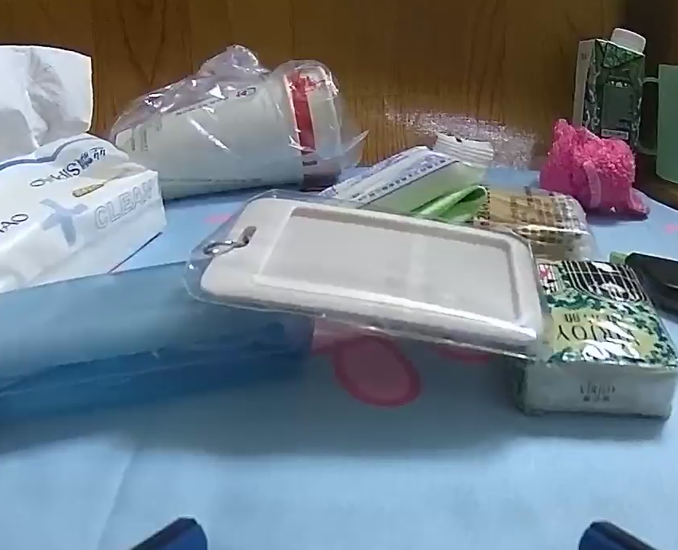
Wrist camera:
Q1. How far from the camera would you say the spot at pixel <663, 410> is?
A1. roughly 17.2 centimeters

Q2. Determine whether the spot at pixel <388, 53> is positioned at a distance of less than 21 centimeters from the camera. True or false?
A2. false

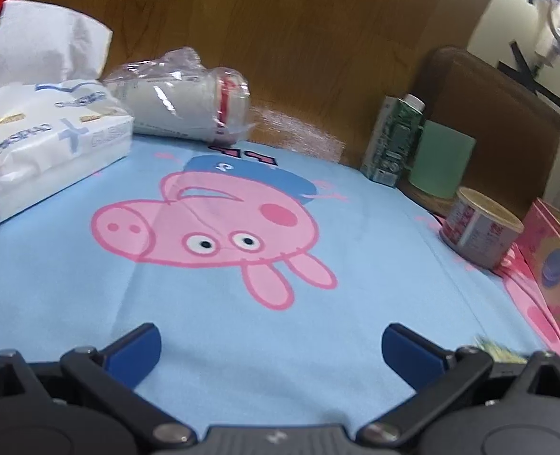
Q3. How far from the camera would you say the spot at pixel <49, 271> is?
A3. roughly 15.7 centimeters

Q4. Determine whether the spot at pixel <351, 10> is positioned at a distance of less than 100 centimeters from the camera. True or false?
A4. true

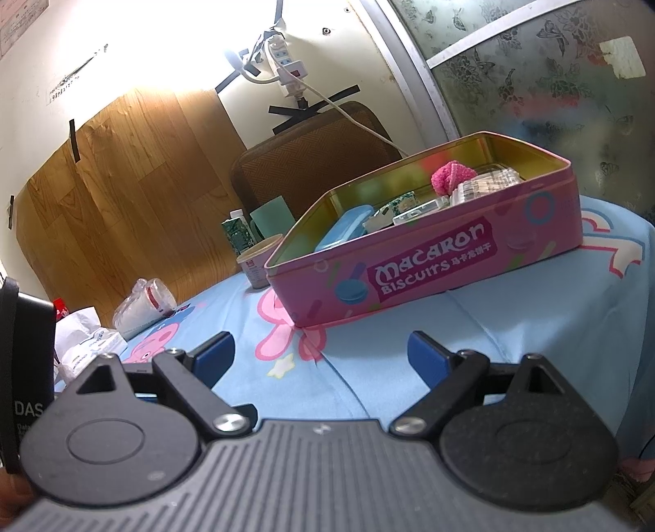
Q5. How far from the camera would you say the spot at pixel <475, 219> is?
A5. roughly 20.6 centimeters

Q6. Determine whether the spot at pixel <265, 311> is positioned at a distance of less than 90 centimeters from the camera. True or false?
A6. true

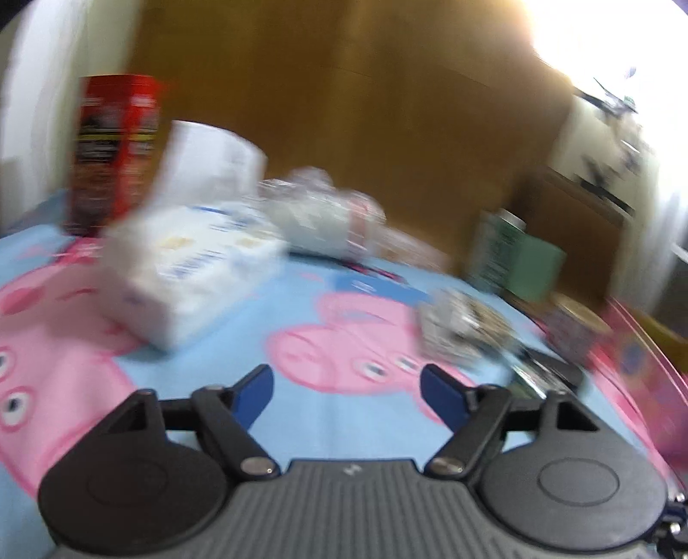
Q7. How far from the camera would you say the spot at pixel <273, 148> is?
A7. roughly 42.2 centimeters

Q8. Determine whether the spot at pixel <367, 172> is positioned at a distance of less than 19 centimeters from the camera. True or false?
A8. false

